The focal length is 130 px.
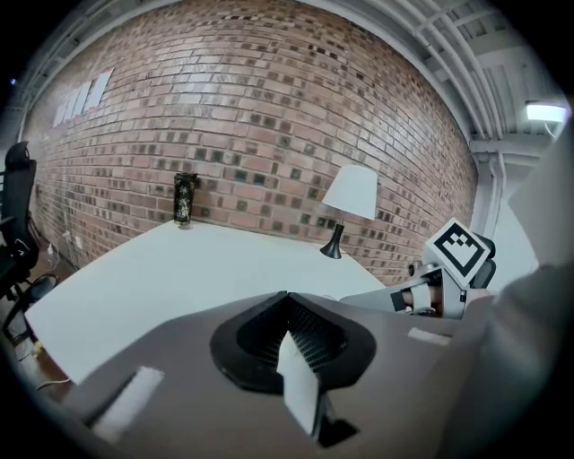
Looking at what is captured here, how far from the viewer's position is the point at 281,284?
12.15 inches

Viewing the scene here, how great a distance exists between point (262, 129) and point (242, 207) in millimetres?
341

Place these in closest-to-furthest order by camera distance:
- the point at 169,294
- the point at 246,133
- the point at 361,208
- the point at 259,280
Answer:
1. the point at 169,294
2. the point at 259,280
3. the point at 361,208
4. the point at 246,133

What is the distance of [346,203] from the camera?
17.04 inches

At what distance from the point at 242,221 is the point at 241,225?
1.7cm

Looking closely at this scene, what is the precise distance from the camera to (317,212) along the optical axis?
2.044 ft

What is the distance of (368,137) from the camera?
1.835ft

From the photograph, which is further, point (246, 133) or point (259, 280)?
point (246, 133)

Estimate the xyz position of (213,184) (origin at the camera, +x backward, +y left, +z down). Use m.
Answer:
(-0.512, 0.303, -0.181)

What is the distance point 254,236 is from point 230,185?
0.779 feet

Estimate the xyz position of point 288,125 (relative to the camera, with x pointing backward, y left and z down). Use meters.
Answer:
(-0.494, -0.008, -0.432)

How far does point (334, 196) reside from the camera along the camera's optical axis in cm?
46.6

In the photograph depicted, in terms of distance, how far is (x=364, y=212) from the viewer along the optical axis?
431mm

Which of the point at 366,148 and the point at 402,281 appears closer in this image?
the point at 366,148

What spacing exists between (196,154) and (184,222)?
0.288 metres

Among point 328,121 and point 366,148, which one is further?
point 366,148

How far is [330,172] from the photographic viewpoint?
580mm

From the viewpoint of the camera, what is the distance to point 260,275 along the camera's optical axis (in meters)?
0.322

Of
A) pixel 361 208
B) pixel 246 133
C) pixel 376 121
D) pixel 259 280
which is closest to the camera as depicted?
pixel 259 280

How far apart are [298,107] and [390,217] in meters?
0.791

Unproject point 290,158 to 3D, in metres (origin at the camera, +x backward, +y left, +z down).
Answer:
(-0.535, -0.016, -0.294)

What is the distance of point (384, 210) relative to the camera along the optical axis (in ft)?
2.270

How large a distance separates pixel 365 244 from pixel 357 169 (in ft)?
1.587
